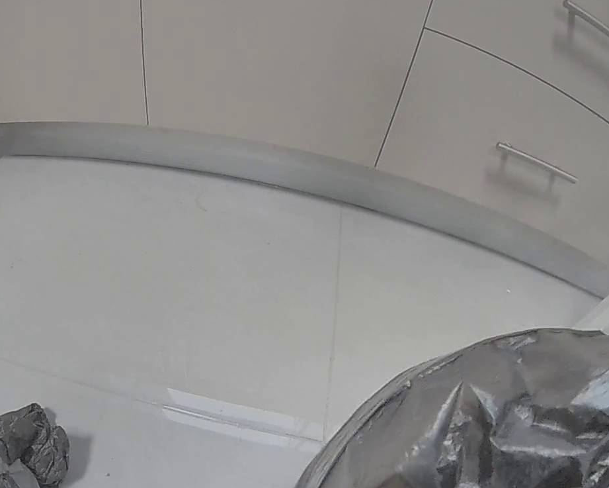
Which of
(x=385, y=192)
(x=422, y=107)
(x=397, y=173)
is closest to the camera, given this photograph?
(x=422, y=107)

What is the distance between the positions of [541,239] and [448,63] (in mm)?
413

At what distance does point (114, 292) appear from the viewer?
41.1 cm

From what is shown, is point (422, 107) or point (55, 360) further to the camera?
point (422, 107)

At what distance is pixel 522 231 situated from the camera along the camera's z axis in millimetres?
653

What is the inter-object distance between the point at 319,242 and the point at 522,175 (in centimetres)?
35.7

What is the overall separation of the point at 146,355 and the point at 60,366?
0.345 ft

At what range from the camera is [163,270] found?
458 millimetres

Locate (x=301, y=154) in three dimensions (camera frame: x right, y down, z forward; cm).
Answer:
(-0.3, -15.9, 62.4)

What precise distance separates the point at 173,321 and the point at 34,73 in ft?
1.67

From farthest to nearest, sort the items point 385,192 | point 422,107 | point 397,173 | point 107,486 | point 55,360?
point 385,192 → point 397,173 → point 422,107 → point 55,360 → point 107,486

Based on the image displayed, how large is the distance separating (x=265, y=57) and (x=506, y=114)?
1.151ft

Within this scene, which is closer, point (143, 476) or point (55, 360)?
point (143, 476)

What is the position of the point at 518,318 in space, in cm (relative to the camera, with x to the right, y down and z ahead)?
(39.0, 11.1, 56.6)

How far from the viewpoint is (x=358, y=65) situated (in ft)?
1.56

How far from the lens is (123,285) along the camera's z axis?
0.42 m

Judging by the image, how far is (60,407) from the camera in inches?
10.92

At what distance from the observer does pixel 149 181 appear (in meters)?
0.62

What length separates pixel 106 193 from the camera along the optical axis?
57.2 centimetres

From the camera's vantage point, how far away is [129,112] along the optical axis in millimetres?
535

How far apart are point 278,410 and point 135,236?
0.35 meters

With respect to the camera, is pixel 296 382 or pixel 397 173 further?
pixel 397 173

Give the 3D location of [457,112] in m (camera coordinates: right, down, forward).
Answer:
(0.223, -0.200, 0.496)
